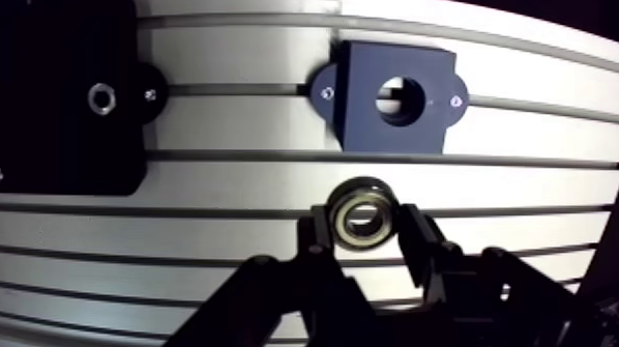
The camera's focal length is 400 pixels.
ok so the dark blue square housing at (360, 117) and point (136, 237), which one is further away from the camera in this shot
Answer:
point (136, 237)
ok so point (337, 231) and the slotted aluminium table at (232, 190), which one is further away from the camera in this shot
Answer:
slotted aluminium table at (232, 190)
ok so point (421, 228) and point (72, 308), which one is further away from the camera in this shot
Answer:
point (72, 308)
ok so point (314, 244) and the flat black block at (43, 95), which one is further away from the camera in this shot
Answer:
flat black block at (43, 95)
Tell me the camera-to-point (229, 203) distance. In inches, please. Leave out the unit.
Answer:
12.1
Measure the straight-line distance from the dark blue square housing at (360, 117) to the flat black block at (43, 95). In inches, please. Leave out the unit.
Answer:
9.3
